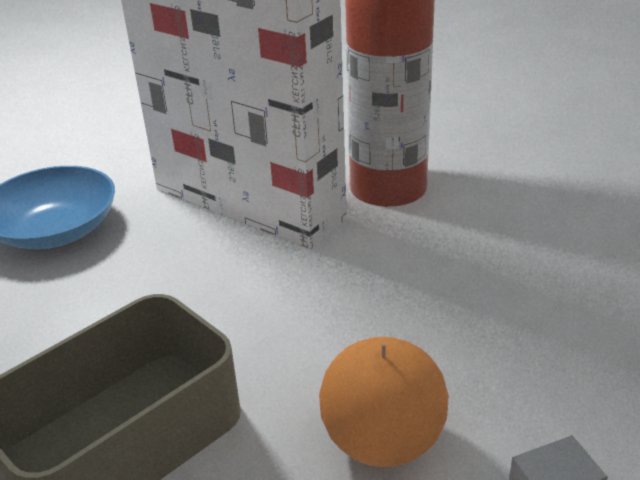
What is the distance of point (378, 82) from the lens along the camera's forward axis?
2.246ft

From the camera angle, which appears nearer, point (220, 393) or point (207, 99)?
point (220, 393)

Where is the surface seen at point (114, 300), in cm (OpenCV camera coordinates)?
(-17.0, 5.0, 65.9)

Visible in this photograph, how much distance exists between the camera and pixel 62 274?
691mm

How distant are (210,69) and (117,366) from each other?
256 mm

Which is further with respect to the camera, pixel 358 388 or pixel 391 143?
pixel 391 143

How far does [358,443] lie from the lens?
0.475 m

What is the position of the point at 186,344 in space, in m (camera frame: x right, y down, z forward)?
(-0.096, 0.075, 0.576)

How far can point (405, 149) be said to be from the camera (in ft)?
2.371

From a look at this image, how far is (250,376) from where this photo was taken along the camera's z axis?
58.1cm

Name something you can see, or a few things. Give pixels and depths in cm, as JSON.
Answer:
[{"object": "bowl", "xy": [53, 205], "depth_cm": 77.4}]

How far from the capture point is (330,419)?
1.590 feet

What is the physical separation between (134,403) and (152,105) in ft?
0.976

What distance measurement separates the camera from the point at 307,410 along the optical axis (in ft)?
1.810

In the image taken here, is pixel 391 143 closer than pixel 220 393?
No

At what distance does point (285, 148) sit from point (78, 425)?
0.269m

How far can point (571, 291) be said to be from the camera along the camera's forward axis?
0.643 m

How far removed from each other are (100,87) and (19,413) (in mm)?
577
